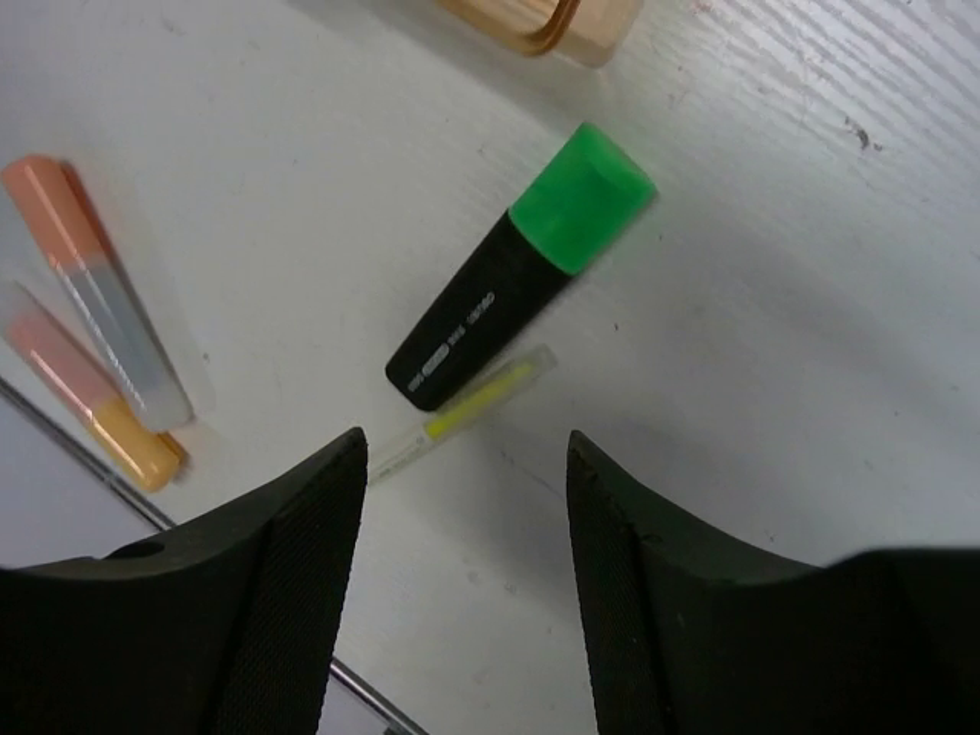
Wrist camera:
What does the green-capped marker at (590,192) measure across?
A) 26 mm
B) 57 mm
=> A)
